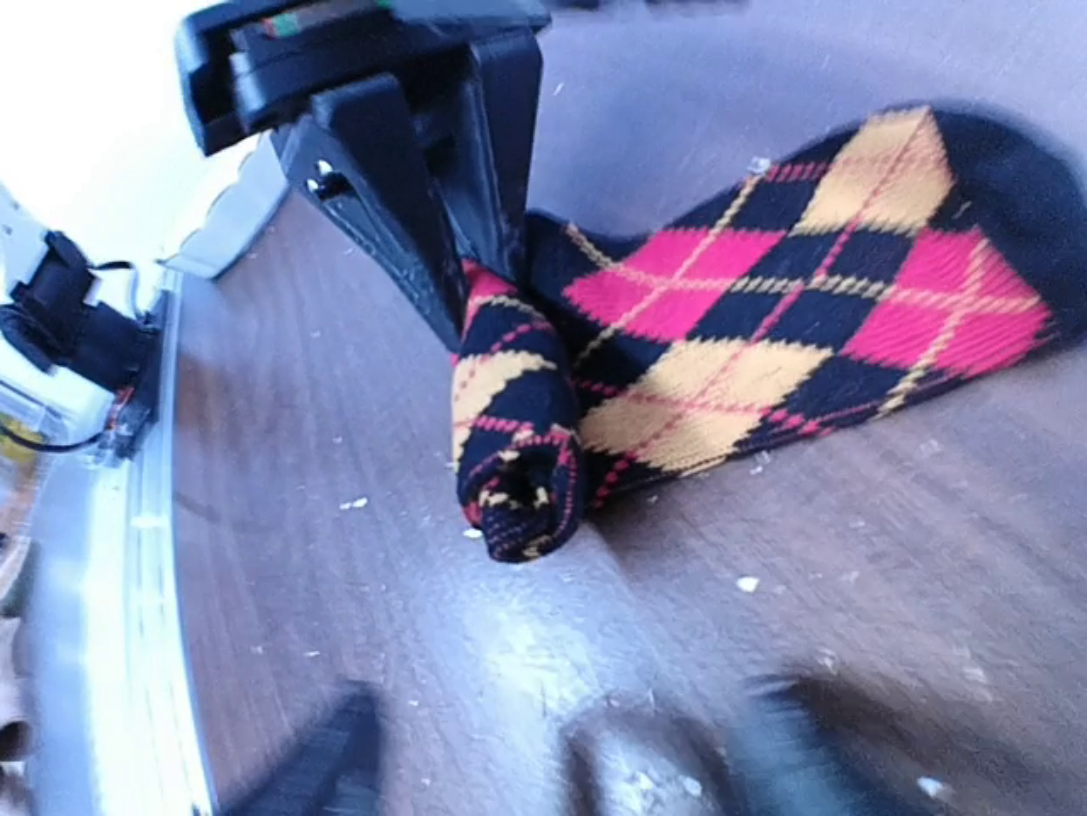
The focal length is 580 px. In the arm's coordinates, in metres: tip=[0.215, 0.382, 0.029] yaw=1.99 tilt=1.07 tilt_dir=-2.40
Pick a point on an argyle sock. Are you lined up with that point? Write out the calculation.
Argyle sock: pixel (901, 259)
Going straight down, the gripper lands at: (614, 714)
Error right in the picture: about 0.082 m
Error up in the picture: about 0.082 m
Picture right, in the arm's axes = (cos(yaw), sin(yaw)) = (cos(1.99), sin(1.99)) = (-0.407, 0.913)
Picture up, in the arm's axes = (-sin(yaw), cos(yaw)) = (-0.913, -0.407)
Move = error right * picture right + error up * picture up = 0.082 * (-0.407, 0.913) + 0.082 * (-0.913, -0.407) = (-0.108, 0.041) m
Target = tip + move = (0.215, 0.382) + (-0.108, 0.041) = (0.107, 0.423) m
Distance to move = sqrt((-0.108)^2 + 0.041^2) = 0.116 m
Lined up (within 0.02 m)? 0.116 >= 0.02, so no
